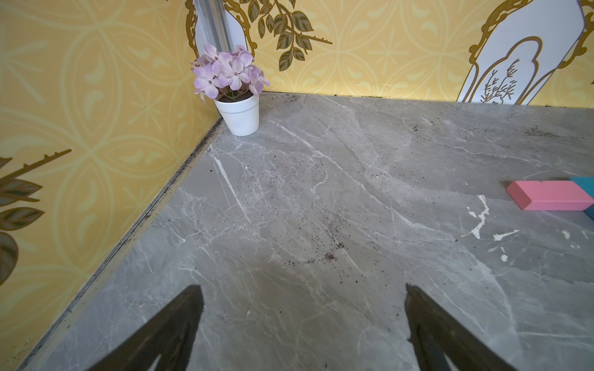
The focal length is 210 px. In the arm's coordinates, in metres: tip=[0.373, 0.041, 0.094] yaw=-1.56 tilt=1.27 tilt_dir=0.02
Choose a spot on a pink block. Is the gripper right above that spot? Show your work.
Pink block: pixel (541, 198)
Where the gripper would land: (304, 340)
Gap right in the image ≈ 0.248 m
Gap up in the image ≈ 0.105 m
Image right, in the arm's axes = (cos(yaw), sin(yaw)) = (cos(-1.56), sin(-1.56)) = (0.011, -1.000)
Image up, in the arm's axes = (-sin(yaw), cos(yaw)) = (1.000, 0.011)
Move = gap right · image right + gap up · image up = 0.248 · (0.011, -1.000) + 0.105 · (1.000, 0.011) = (0.108, -0.247) m
Target = tip + move = (0.373, 0.041) + (0.108, -0.247) = (0.481, -0.206) m
Length of the move = √(0.108² + (-0.247)²) = 0.270 m
Lined up (within 0.02 m)? 0.270 ≥ 0.02, so no
